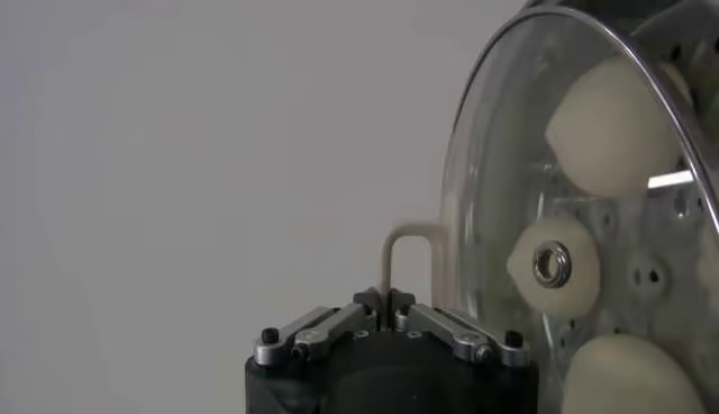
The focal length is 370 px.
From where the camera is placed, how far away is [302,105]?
1.706 feet

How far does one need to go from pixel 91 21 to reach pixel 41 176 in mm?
218

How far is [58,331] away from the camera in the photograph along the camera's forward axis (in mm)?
462

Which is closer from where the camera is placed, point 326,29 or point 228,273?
point 228,273

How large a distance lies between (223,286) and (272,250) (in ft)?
0.260

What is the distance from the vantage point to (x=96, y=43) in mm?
495

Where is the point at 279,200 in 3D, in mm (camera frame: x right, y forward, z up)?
(-112, 503, 11)

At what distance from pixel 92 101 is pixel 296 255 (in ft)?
1.111

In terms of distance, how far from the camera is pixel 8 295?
457 mm

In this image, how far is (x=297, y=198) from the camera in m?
0.506

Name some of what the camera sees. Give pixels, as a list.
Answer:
- round glass lid (500,146)

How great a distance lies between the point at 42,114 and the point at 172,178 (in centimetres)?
18.6

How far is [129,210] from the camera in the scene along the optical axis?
0.480 metres

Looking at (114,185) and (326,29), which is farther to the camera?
(326,29)

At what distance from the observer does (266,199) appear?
501mm

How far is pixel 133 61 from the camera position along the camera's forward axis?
0.498 metres

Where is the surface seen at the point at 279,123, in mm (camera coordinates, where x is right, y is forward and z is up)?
(-114, 513, 118)
